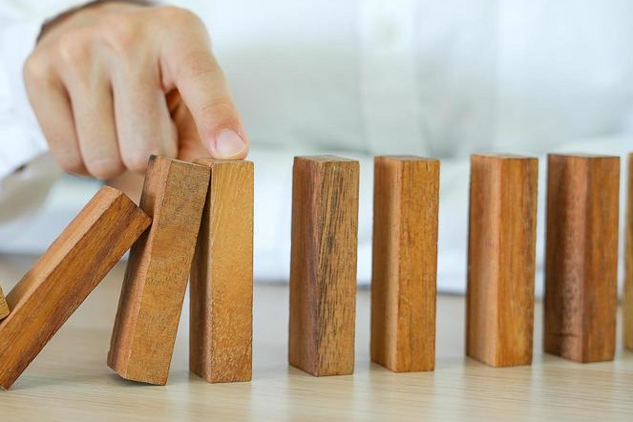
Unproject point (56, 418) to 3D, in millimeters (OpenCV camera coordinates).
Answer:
(-104, 84, 417)

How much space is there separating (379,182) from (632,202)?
0.15 m

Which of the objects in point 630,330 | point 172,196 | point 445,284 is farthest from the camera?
point 445,284

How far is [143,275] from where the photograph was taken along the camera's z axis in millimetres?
471

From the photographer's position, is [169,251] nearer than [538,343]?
Yes

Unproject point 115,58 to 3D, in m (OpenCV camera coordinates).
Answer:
(-0.11, -0.09, 0.59)

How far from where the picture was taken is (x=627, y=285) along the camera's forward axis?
0.59m

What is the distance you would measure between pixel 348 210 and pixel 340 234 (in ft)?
0.04

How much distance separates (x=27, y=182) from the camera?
84 cm

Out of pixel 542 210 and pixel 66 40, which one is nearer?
pixel 66 40

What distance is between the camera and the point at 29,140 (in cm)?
75

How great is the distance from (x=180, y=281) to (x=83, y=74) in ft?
0.61

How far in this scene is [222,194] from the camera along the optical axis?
0.48 metres

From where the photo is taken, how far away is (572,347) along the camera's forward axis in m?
0.56

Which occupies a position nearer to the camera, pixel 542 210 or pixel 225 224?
pixel 225 224

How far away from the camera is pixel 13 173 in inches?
31.4

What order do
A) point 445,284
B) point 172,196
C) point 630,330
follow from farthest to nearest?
point 445,284
point 630,330
point 172,196

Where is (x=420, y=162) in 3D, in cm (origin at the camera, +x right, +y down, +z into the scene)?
(5, -2, 51)

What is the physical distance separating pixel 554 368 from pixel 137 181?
397 mm

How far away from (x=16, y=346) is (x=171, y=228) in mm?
87

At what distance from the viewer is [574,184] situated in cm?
55

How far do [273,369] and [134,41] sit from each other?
8.0 inches

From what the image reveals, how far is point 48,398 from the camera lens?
45 centimetres
